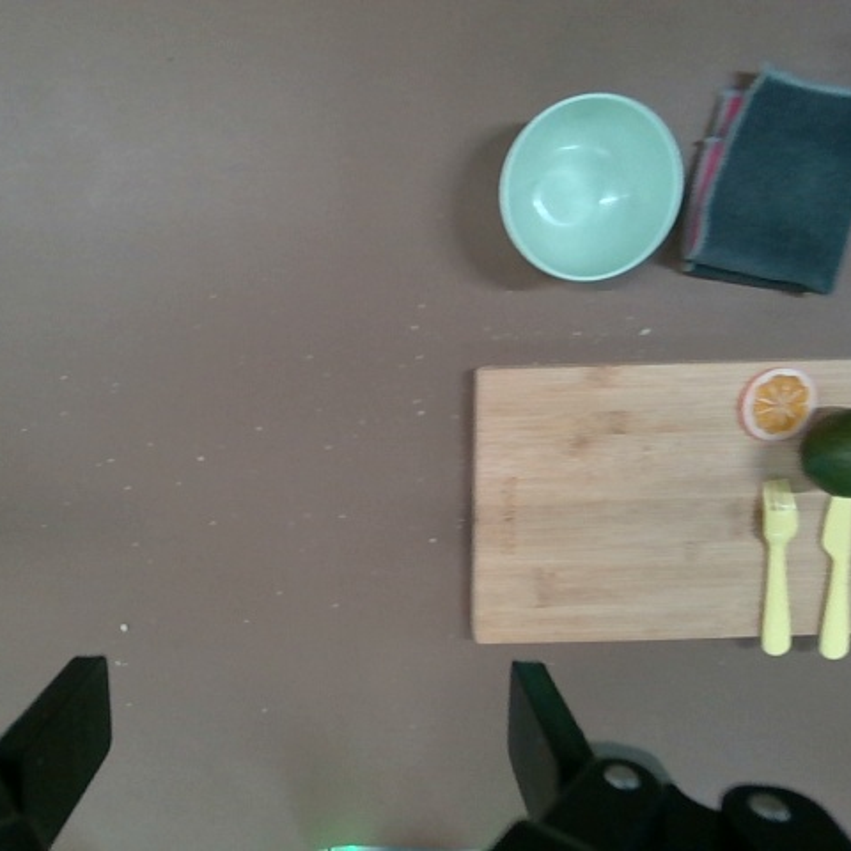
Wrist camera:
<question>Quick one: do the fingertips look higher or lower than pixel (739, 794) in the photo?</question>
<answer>higher</answer>
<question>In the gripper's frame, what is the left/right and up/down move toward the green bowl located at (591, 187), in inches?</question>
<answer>7.1 inches to the right and 7.6 inches up</answer>
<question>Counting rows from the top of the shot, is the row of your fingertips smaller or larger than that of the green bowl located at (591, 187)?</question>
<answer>larger</answer>
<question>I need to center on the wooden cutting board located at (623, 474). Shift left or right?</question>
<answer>right</answer>
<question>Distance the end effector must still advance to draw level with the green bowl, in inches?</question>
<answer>13.8 inches</answer>
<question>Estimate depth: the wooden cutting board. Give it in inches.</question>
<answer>21.4 inches</answer>
